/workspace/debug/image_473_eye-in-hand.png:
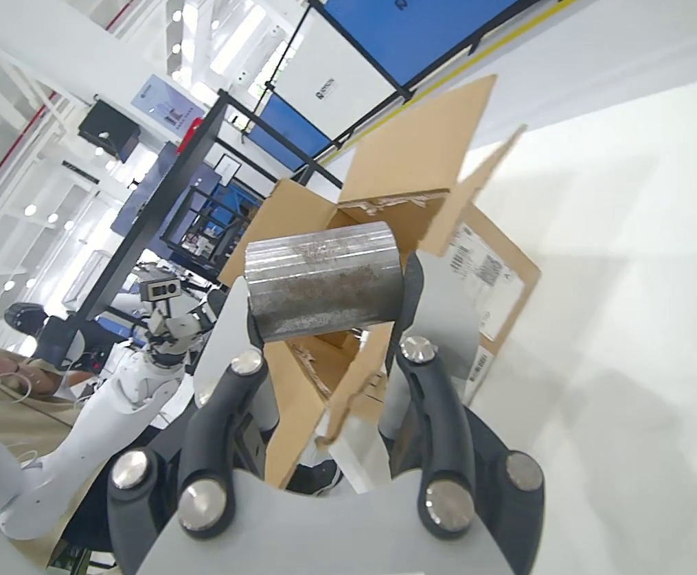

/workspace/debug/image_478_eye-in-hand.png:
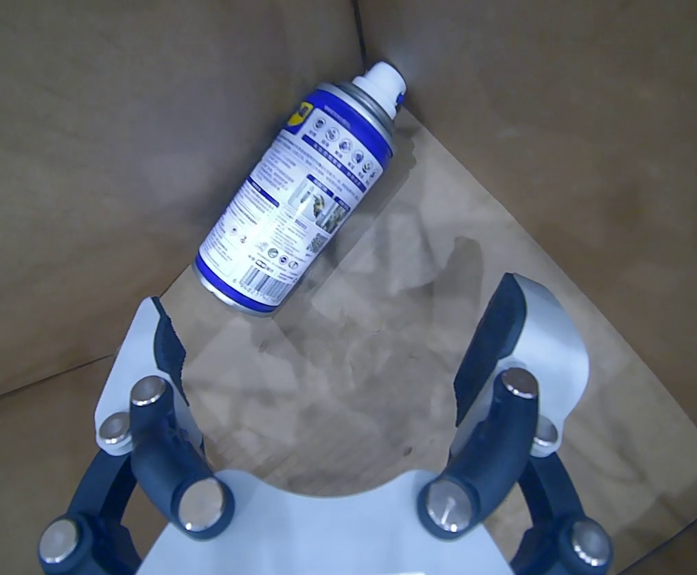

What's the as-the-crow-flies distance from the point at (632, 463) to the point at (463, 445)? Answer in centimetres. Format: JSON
{"value_cm": 15.5}
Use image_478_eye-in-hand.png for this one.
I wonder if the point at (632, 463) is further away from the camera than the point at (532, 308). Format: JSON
{"value": true}
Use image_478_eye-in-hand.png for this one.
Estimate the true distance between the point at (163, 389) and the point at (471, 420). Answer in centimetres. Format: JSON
{"value_cm": 7.2}
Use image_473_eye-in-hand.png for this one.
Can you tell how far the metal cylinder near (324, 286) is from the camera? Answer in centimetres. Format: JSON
{"value_cm": 10.9}
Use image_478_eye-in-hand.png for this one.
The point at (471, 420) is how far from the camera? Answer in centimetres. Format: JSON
{"value_cm": 7.6}
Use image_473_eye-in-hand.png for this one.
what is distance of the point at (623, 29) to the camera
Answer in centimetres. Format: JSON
{"value_cm": 127.5}
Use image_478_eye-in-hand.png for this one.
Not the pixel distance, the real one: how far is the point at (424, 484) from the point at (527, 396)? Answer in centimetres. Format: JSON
{"value_cm": 2.7}
